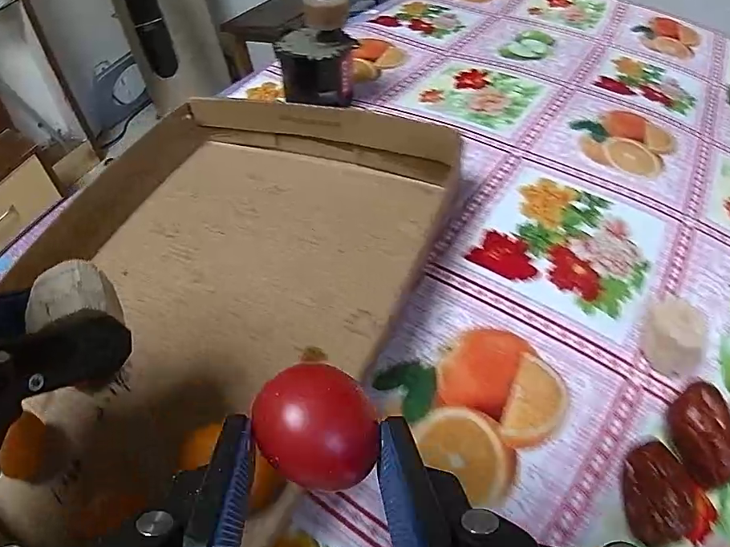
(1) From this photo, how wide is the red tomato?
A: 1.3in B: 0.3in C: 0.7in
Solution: A
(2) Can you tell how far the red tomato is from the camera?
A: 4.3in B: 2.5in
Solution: A
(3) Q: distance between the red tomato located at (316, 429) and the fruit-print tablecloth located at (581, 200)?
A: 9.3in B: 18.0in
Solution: A
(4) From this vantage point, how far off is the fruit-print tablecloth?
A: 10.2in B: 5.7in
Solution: A
